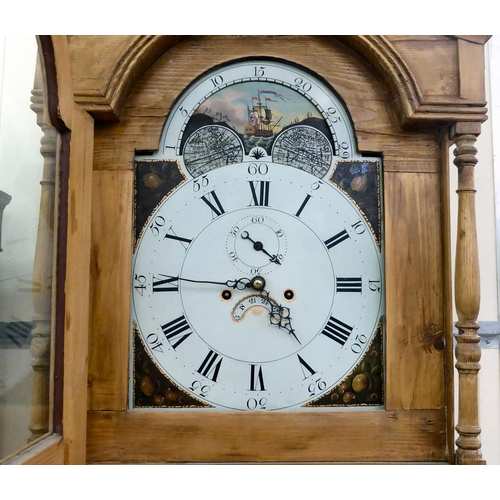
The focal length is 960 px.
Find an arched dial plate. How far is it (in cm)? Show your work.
Position in the image: (257, 243)
Edges: (254, 408), (263, 60)
Apparent size = sqrt((263 - 254)^2 + (408 - 60)^2) = 348 px
True size ≈ 46.1 cm
Distance from the camera = focal length * true size / apparent size = 960 * 46.1 / 348 = 127.2 cm
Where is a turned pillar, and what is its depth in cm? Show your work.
Position in the image: (43, 269)
Edges: (37, 68), (37, 437)
Apparent size = 437 - 68 = 369 px
True size ≈ 44.6 cm
Distance from the camera = focal length * true size / apparent size = 960 * 44.6 / 369 = 116.0 cm
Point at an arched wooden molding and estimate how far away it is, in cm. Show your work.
Position in the image: (367, 47)
Edges: (76, 77), (475, 86)
Apparent size = sqrt((475 - 76)^2 + (86 - 77)^2) = 399 px
True size ≈ 51.9 cm
Distance from the camera = focal length * true size / apparent size = 960 * 51.9 / 399 = 124.9 cm
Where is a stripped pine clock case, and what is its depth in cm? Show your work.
Position in the image: (271, 225)
Edges: (259, 459), (280, 36)
Apparent size = sqrt((280 - 259)^2 + (459 - 36)^2) = 424 px
True size ≈ 55.8 cm
Distance from the camera = focal length * true size / apparent size = 960 * 55.8 / 424 = 126.3 cm
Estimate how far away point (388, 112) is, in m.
1.29
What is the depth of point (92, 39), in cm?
124.5
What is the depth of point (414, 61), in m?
1.25
